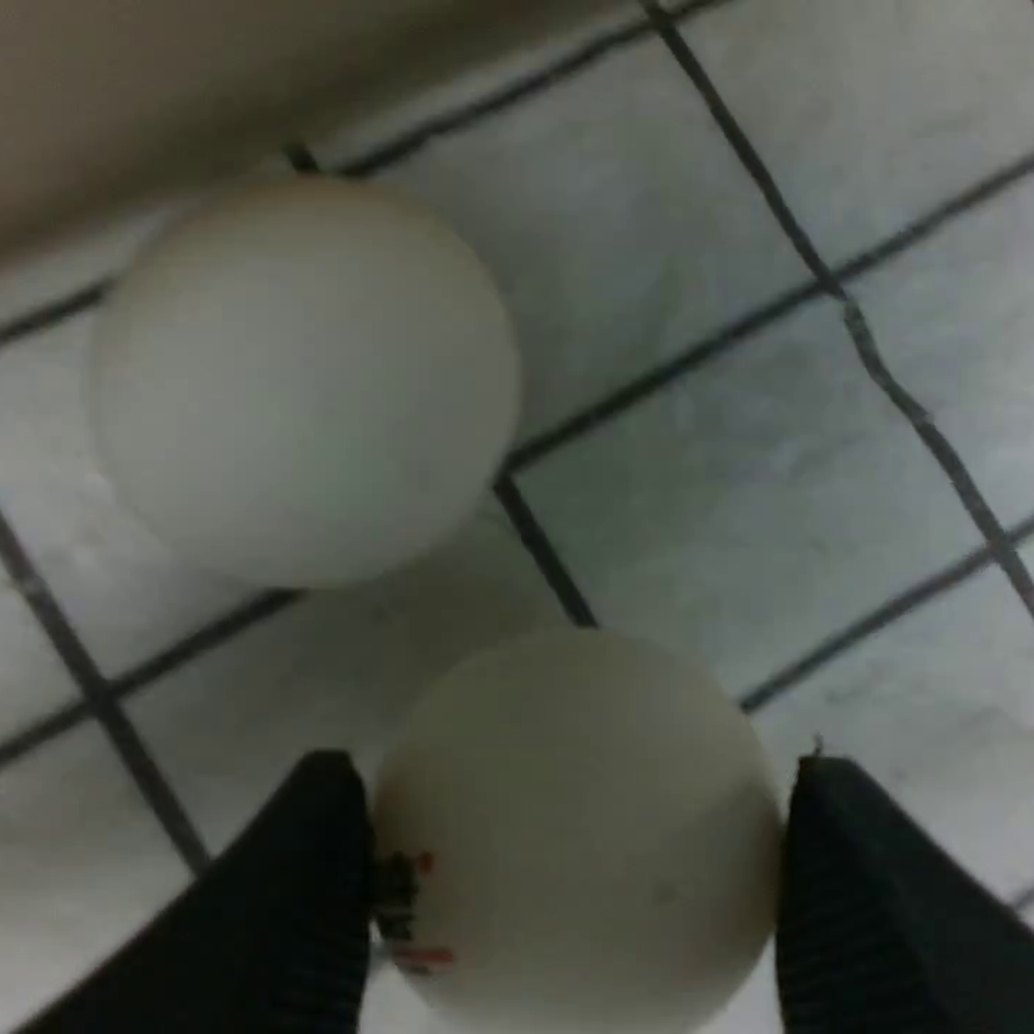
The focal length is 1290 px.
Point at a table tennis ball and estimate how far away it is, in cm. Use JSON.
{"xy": [573, 799], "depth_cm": 10.6}
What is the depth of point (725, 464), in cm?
14.9
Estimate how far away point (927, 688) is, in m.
0.150
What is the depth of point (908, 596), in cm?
15.1
